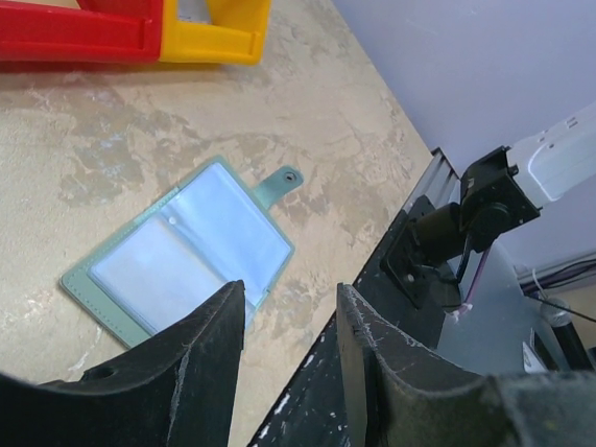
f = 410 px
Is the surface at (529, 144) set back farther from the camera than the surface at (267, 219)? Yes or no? yes
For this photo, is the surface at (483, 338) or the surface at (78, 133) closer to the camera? the surface at (78, 133)
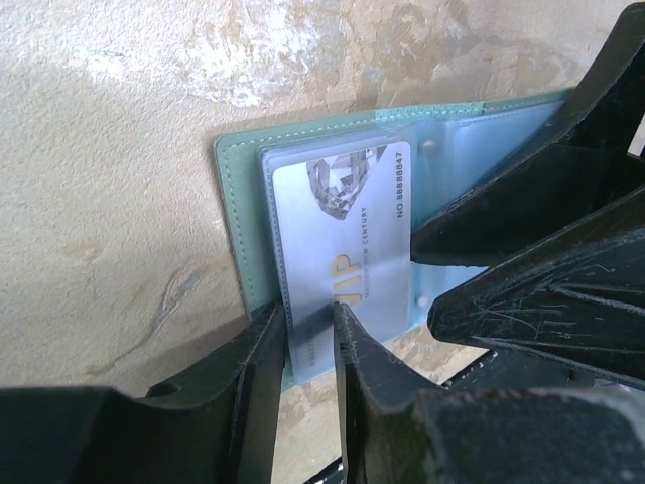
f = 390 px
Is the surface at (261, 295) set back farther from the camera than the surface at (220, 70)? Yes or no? yes
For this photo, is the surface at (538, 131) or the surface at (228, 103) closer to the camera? the surface at (228, 103)
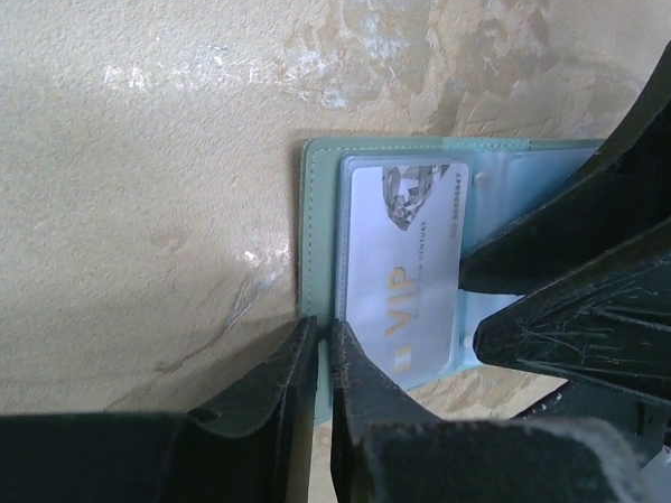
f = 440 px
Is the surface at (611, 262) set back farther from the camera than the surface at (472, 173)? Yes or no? no
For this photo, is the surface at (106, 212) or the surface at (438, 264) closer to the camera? the surface at (106, 212)
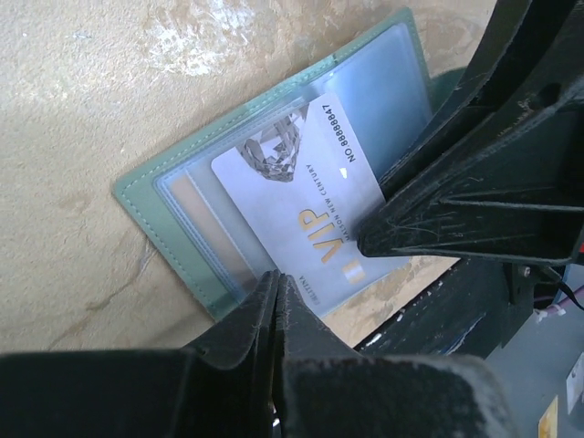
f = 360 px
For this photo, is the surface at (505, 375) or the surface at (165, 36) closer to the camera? the surface at (165, 36)
